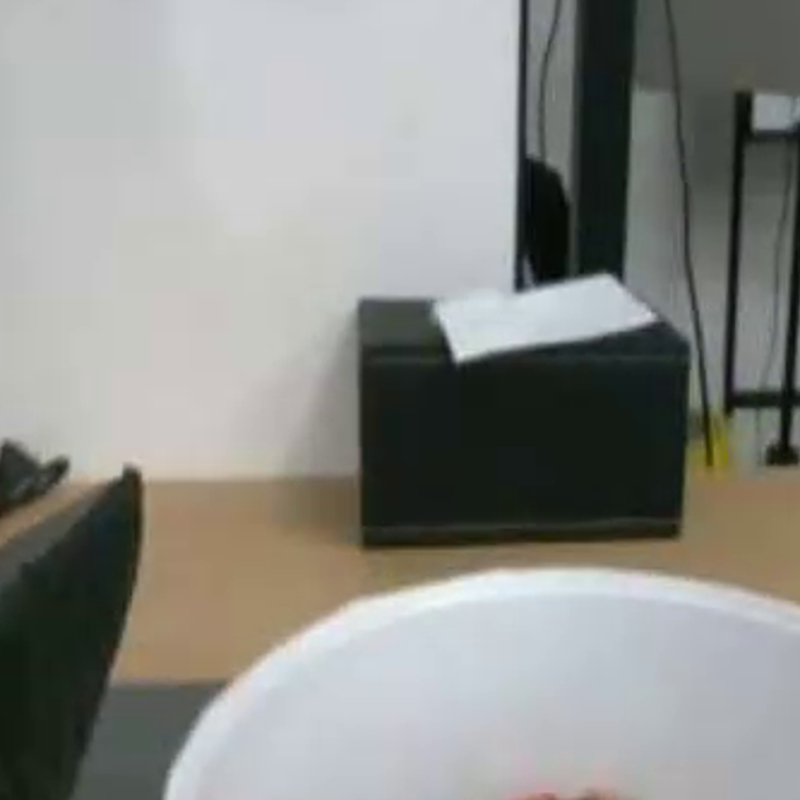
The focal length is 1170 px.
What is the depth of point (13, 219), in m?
0.775
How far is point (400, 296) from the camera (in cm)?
81.4
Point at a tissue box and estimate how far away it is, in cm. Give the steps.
Position in the image: (556, 443)
Endpoints: (361, 422), (688, 422)
Size in pixels = 688 − 361 = 327 px
Real size ≈ 19.9 cm
Distance = focal length × real size / size in pixels = 1170 × 19.9 / 327 = 71.2 cm
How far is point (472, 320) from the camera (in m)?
0.719
